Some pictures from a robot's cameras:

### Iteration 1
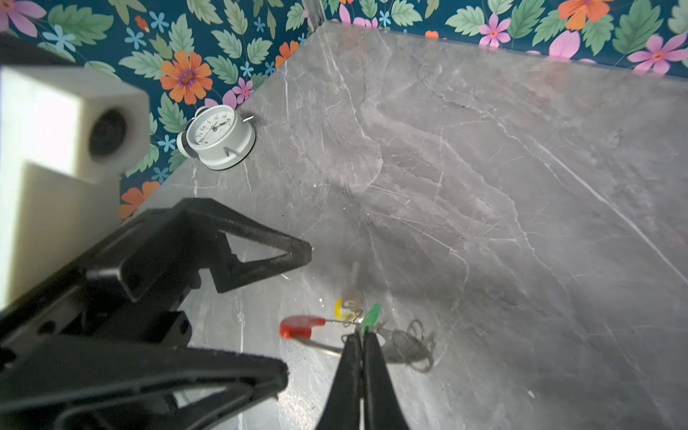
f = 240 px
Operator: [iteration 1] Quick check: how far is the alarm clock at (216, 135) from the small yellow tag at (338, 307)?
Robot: ~0.371 meters.

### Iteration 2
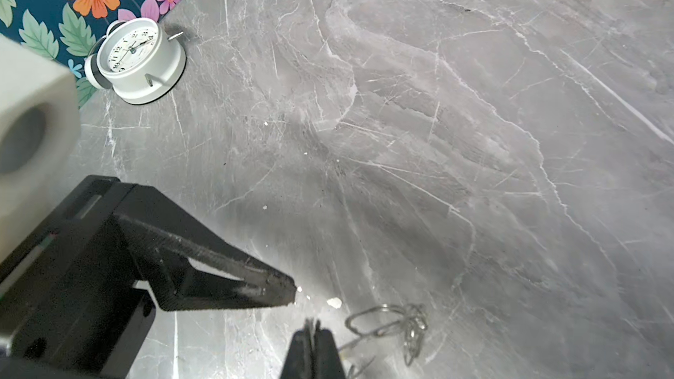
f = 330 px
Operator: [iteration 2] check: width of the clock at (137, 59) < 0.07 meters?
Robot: No.
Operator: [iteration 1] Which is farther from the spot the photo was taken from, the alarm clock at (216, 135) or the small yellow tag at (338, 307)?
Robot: The alarm clock.
